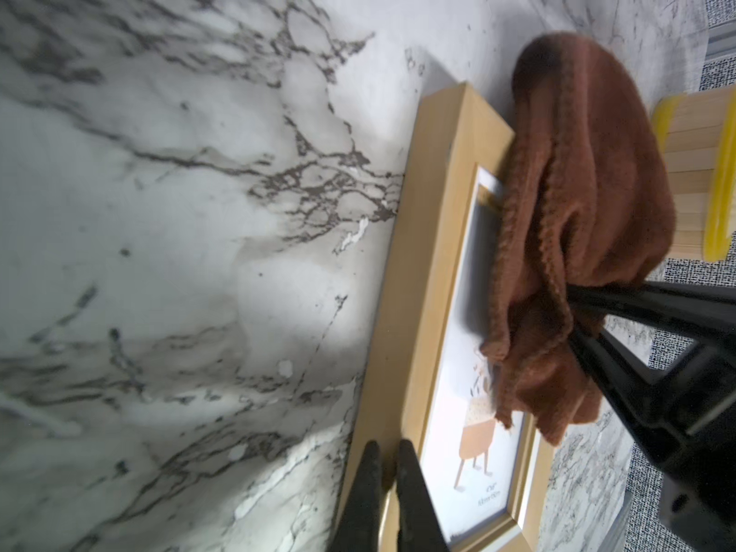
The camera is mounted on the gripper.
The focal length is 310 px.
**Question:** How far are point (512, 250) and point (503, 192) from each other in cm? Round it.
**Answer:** 2cm

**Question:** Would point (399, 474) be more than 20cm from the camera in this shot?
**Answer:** no

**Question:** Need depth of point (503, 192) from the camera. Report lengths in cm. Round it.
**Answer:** 11cm

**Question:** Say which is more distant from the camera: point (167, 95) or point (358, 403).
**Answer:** point (358, 403)

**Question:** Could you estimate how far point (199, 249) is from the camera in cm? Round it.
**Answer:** 8cm

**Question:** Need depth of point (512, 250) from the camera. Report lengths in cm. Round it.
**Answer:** 11cm

